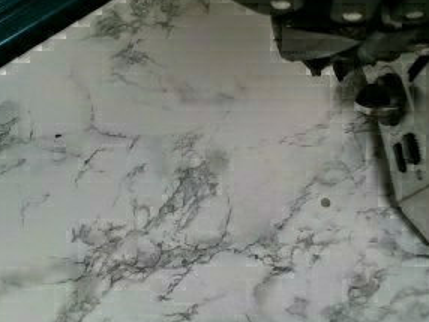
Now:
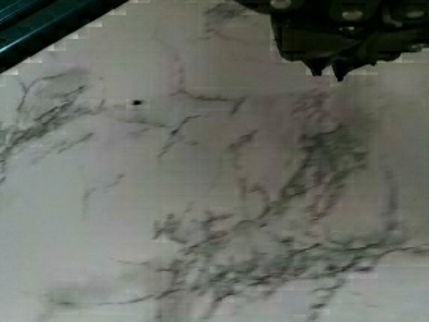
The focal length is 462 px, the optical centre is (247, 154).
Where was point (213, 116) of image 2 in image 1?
[115, 149]
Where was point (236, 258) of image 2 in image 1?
[126, 255]
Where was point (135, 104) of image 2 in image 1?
[57, 136]
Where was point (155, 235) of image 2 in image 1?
[72, 239]
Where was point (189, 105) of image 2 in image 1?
[97, 140]
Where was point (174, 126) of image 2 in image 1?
[87, 156]
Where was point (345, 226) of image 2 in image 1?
[197, 235]
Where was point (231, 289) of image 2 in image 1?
[122, 275]
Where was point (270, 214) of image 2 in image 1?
[151, 226]
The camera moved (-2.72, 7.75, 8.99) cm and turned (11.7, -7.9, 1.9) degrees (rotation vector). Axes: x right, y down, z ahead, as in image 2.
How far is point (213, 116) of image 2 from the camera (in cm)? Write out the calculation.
Same point in image 1: (115, 149)
Lens distortion: small
Without the rotation = (115, 149) rotated by (-11.7, 7.9, -1.9) degrees = (181, 247)
Disparity in y = 247 − 116 = 131 px
Pixels from centre = 247 − 154 = 93 px
Depth = (focal length × move down − pixels from centre × move ahead) / disparity = (462 × 7.75 − 93 × 8.99) / 131 = (3580.5 − 836.07) / 131 = 2744.43 / 131 = 20.9 cm
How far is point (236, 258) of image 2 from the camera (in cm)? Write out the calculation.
Same point in image 1: (126, 255)
Lens distortion: small
Without the rotation = (126, 255) rotated by (-11.7, 7.9, -1.9) degrees = (191, 359)
Disparity in y = 359 − 258 = 101 px
Pixels from centre = 359 − 154 = 205 px
Depth = (focal length × move down − pixels from centre × move ahead) / disparity = (462 × 7.75 − 205 × 8.99) / 101 = (3580.5 − 1842.95) / 101 = 1737.55 / 101 = 17.2 cm
